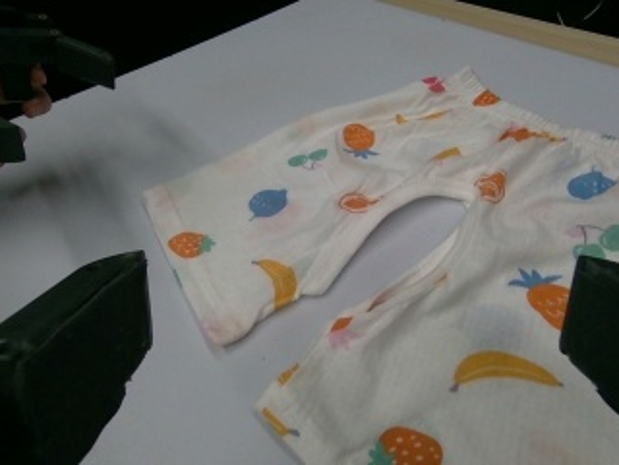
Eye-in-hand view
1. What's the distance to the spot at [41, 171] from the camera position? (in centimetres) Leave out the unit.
37.1
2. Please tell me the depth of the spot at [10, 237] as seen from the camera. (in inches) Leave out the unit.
12.4
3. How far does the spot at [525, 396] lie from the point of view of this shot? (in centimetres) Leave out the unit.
18.2
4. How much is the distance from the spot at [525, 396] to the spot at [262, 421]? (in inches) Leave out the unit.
4.7
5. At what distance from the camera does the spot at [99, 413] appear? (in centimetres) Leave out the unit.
6.9
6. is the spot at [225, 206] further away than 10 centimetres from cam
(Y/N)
Y
